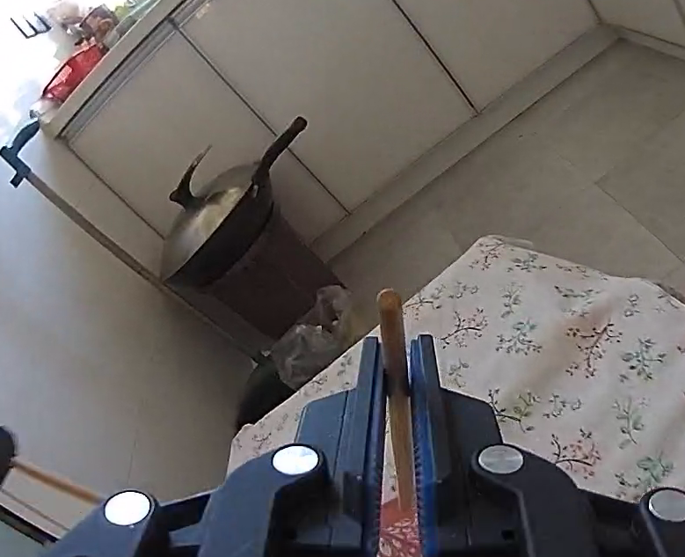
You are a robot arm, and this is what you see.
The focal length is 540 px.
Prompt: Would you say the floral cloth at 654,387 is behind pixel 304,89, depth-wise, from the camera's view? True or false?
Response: false

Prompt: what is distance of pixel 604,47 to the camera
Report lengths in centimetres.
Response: 116.9 cm

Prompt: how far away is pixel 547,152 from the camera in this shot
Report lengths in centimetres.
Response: 111.0 cm

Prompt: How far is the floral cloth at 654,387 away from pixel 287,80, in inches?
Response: 39.9 in

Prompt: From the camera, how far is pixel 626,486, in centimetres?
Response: 33.6 cm

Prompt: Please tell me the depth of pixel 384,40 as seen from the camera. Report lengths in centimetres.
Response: 111.9 cm

